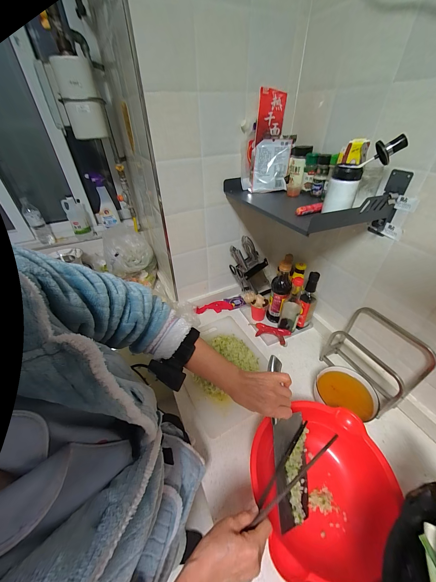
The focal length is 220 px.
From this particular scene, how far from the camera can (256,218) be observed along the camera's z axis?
2.817 ft

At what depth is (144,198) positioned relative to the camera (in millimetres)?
1148

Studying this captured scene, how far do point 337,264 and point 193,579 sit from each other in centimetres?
76.9

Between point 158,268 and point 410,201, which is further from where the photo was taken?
point 158,268

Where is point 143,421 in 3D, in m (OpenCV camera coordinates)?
(-0.076, 0.134, 0.230)

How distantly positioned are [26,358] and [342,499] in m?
0.673

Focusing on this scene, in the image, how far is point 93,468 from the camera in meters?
0.225

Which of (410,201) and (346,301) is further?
(346,301)

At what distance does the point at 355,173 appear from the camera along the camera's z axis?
1.553ft

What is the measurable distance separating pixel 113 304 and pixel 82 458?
0.174 meters

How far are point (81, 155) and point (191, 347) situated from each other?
1.100m

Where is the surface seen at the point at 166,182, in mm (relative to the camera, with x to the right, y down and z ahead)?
(-165, -347, 715)

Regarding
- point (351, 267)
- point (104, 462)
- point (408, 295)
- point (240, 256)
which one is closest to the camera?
point (104, 462)

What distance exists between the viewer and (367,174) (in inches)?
20.72

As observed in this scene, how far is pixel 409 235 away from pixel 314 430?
520 millimetres

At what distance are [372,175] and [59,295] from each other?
66.5 cm

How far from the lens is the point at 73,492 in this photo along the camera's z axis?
0.199m

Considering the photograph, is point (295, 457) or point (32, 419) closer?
point (32, 419)

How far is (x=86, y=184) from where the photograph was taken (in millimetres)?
1112

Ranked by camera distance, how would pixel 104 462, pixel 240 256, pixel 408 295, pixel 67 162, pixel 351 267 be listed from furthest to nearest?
pixel 67 162 → pixel 240 256 → pixel 351 267 → pixel 408 295 → pixel 104 462

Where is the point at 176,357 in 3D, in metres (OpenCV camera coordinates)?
(-0.075, 0.120, 0.403)

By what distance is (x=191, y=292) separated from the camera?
0.953 metres

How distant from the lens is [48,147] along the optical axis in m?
1.020
